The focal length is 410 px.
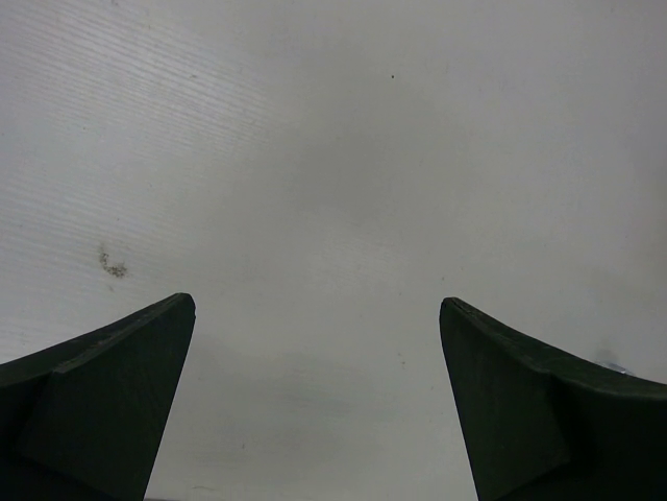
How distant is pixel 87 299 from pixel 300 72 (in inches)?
7.81

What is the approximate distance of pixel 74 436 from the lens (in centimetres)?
8.1

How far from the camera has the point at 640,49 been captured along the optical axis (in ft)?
1.257

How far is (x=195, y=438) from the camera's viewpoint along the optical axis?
0.870 ft

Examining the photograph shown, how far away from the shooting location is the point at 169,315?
12.8cm

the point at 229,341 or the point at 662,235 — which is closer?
the point at 229,341

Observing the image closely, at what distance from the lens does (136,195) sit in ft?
0.806

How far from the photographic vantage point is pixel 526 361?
8.6cm

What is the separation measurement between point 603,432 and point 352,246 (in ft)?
0.782

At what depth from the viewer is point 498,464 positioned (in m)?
0.098

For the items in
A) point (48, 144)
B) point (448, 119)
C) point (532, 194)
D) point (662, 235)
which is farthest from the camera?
point (662, 235)

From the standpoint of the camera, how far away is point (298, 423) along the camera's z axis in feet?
0.946

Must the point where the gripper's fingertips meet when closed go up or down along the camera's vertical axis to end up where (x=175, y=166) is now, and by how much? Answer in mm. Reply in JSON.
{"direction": "up", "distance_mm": 73}

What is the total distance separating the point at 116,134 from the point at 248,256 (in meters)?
0.107

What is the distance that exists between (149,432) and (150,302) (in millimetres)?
151

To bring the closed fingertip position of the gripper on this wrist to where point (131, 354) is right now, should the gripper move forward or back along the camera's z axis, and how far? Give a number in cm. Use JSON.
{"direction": "back", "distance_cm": 4.6}

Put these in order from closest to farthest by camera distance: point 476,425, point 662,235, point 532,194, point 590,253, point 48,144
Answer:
point 476,425 → point 48,144 → point 532,194 → point 590,253 → point 662,235

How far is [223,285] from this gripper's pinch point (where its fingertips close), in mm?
133

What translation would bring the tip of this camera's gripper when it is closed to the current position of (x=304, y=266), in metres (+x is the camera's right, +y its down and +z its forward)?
(-0.012, -0.010, 0.134)

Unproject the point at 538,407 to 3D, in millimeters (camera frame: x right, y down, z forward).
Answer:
(41, 30, 80)

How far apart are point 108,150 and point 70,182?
0.092ft

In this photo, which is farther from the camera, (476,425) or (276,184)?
(276,184)

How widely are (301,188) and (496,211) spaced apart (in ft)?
0.551

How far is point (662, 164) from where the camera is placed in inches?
15.82

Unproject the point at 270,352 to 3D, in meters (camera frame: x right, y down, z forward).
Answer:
(-0.040, 0.065, 0.279)

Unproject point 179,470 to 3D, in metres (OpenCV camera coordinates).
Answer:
(-0.098, 0.139, 0.263)

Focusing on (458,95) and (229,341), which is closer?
(229,341)
